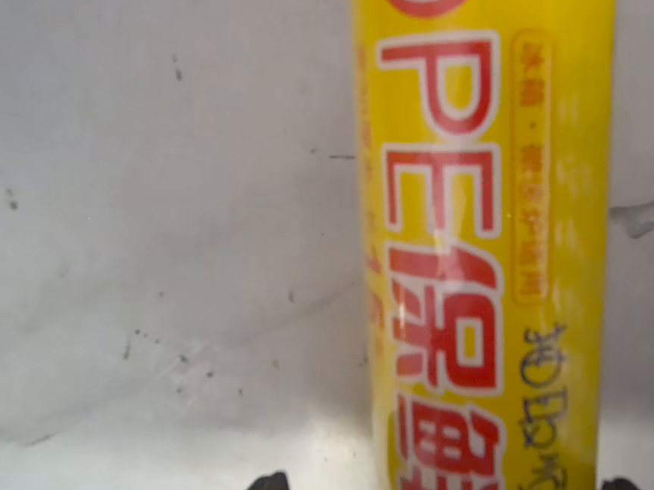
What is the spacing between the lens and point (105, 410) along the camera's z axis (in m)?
0.12

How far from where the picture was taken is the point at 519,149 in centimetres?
6.1

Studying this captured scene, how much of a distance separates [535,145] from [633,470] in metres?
0.10

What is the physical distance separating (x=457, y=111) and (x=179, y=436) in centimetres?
9.3

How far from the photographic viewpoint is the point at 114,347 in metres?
0.12

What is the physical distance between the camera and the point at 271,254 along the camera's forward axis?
11.0 centimetres

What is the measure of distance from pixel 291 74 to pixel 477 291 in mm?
57

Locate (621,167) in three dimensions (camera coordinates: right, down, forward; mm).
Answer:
(62, -15, 96)

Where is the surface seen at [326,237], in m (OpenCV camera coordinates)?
(0.001, -0.002, 0.108)

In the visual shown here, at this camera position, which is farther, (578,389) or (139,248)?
(139,248)

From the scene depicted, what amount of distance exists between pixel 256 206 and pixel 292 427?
47 millimetres

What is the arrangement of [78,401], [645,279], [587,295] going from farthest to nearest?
1. [78,401]
2. [645,279]
3. [587,295]

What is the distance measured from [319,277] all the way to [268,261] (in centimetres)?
1.1

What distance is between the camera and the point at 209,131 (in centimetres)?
10.5

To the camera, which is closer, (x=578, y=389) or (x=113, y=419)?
(x=578, y=389)

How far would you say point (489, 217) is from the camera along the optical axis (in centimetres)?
6.3

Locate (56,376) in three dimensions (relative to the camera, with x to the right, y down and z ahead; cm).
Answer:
(-5.2, 2.5, 12.1)

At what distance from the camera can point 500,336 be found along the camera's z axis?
0.07 metres

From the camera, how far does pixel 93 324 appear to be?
117 mm

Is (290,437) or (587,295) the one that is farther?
(290,437)

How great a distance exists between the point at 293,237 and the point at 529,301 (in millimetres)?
56

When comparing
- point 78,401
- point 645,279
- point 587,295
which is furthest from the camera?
point 78,401

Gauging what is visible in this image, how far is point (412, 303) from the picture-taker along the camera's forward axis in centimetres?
6.9
